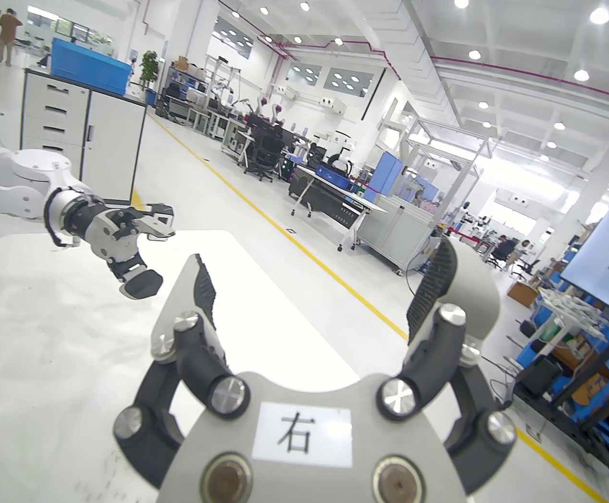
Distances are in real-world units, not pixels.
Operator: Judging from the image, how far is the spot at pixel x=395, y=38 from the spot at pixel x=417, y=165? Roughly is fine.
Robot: 2.3 meters
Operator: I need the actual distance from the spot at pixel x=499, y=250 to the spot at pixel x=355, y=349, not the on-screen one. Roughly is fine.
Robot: 6.0 meters
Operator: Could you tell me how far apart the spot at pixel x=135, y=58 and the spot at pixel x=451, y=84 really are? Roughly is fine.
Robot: 7.2 meters
